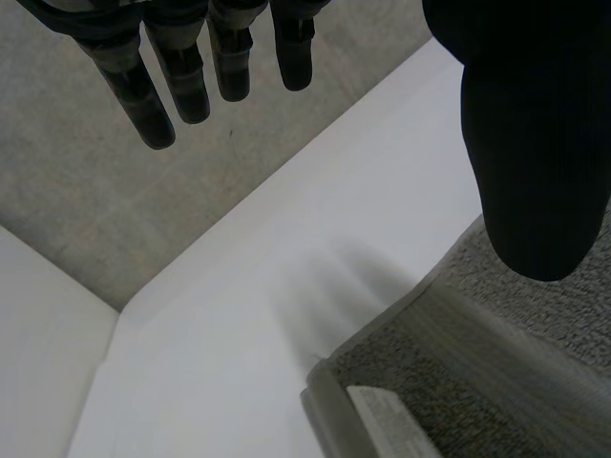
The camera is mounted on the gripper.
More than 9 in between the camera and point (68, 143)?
yes

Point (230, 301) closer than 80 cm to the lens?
yes

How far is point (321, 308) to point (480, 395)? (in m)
0.137 m

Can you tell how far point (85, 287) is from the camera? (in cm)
63.0 cm

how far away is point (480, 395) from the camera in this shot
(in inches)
6.8 in

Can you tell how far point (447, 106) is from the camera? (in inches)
16.2 in

